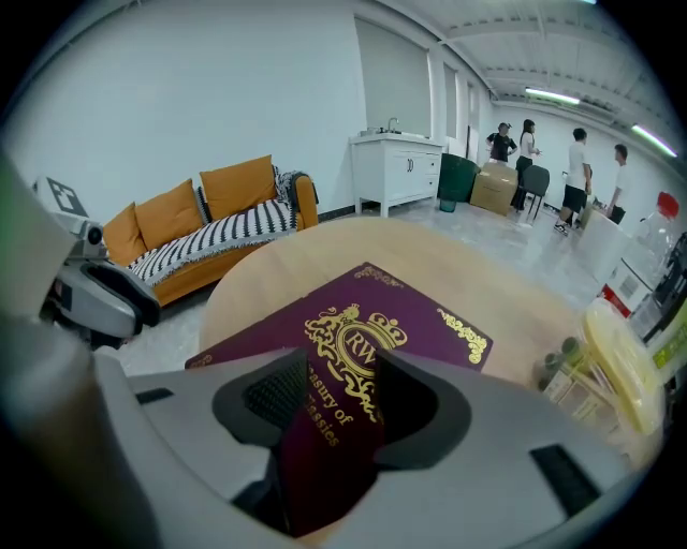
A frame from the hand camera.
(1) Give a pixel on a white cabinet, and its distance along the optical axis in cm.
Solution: (403, 166), 130.7cm
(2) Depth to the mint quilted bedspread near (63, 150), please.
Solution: I don't see a mint quilted bedspread.
